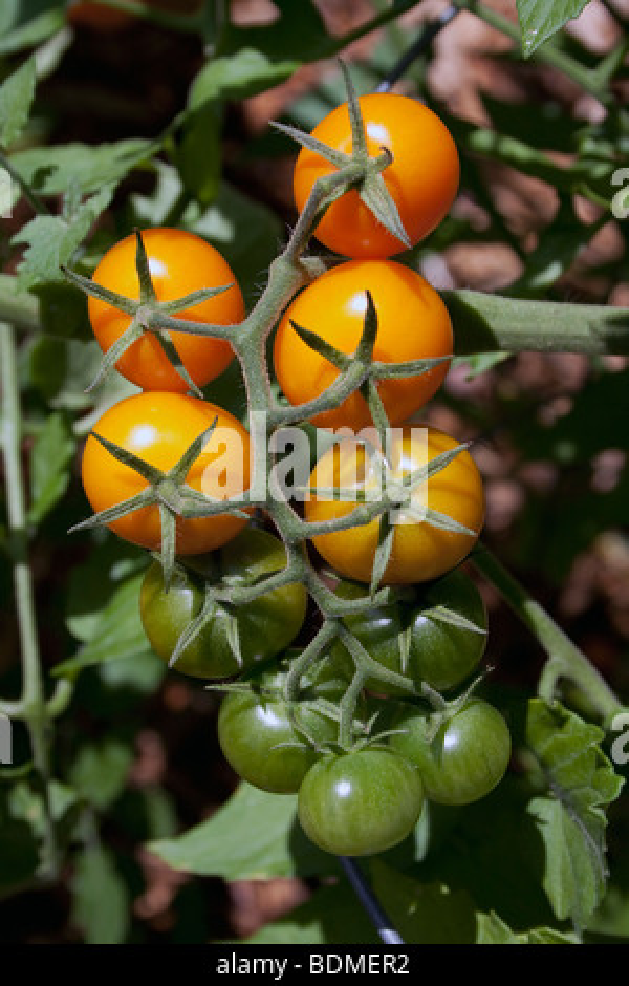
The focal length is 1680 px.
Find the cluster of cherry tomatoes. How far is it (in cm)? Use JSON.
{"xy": [242, 554], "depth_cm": 28.3}
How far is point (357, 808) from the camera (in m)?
0.265
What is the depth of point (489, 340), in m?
0.305
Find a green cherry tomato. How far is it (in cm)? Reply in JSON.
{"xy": [223, 622], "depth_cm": 27.5}
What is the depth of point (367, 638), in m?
0.279
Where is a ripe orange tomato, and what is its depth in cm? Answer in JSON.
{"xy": [344, 328], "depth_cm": 26.5}
